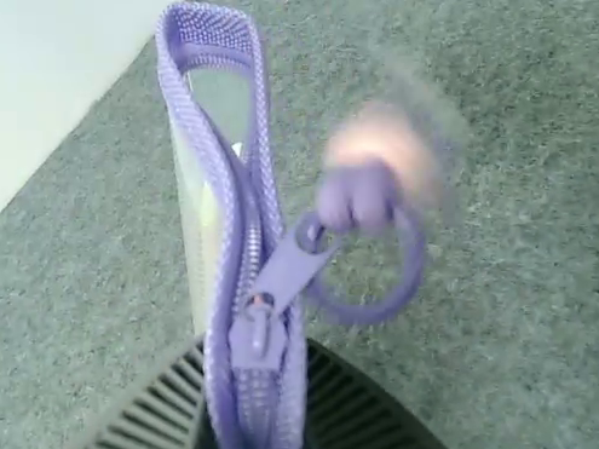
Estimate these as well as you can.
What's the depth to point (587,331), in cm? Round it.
Looks like 26 cm.
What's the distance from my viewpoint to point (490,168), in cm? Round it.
Depth: 33 cm.
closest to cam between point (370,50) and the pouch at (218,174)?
Going with the pouch at (218,174).
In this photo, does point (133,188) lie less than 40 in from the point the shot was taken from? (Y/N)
Y.
